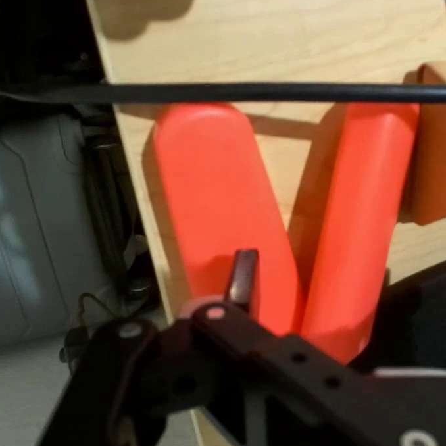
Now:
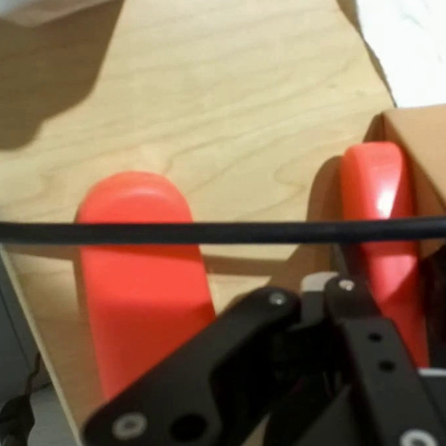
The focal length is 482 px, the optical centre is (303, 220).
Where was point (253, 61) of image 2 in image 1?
[356, 12]
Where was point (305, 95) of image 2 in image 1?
[396, 47]
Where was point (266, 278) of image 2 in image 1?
hidden
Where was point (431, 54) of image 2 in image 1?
out of view
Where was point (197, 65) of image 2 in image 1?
[310, 13]
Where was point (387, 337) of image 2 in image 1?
on the gripper
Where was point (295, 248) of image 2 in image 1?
hidden
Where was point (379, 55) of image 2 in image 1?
out of view
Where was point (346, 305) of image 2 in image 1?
on the gripper
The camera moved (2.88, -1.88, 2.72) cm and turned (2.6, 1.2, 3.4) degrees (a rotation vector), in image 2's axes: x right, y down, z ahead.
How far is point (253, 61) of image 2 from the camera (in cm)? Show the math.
Match in image 1: (356, 12)
Lens distortion: small
With the camera's turn undone = (356, 12) rotated by (-2.6, -1.2, -3.4) degrees = (333, 35)
Disparity in x = 333 - 253 = 80 px
Pixels from centre = 333 - 303 = 30 px
Depth = (focal length * move right - pixels from centre * move ahead) / disparity = (482 * 2.88 - 30 * 2.72) / 80 = (1388.16 - 81.6) / 80 = 1306.56 / 80 = 16.3 cm
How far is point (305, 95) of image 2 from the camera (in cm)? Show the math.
Match in image 1: (396, 47)
Lens distortion: small
With the camera's turn undone = (396, 47) rotated by (-2.6, -1.2, -3.4) degrees = (375, 67)
Disparity in x = 375 - 305 = 70 px
Pixels from centre = 375 - 303 = 72 px
Depth = (focal length * move right - pixels from centre * move ahead) / disparity = (482 * 2.88 - 72 * 2.72) / 70 = (1388.16 - 195.84) / 70 = 1192.32 / 70 = 17.0 cm
